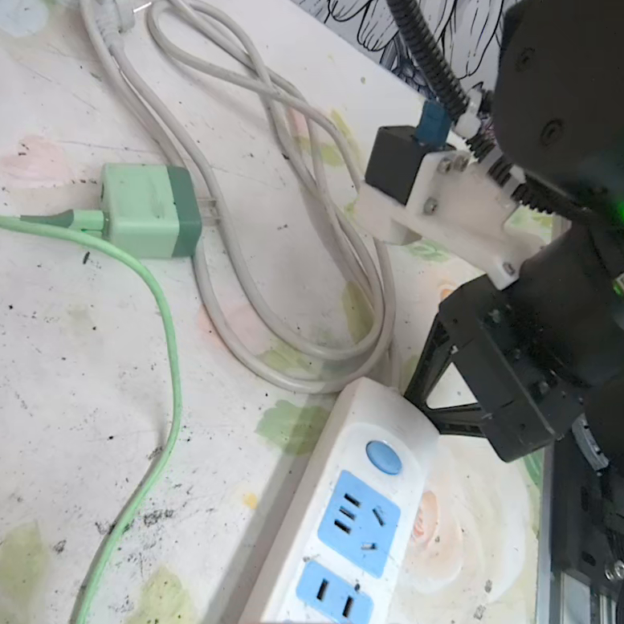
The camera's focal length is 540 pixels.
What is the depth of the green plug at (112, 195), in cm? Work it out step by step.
True span ≈ 3.8 cm
Opposite edges: (111, 242), (113, 164)
Apparent span = sqrt((113 - 111)^2 + (242 - 164)^2) = 78 px
Depth = focal length * true span / apparent span = 540 * 3.8 / 78 = 26.3 cm
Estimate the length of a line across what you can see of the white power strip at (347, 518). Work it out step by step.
True span ≈ 5.7 cm
Opposite edges: (293, 496), (407, 544)
Apparent span = sqrt((407 - 293)^2 + (544 - 496)^2) = 124 px
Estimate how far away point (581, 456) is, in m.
0.35
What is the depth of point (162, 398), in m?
0.26
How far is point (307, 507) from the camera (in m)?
0.23
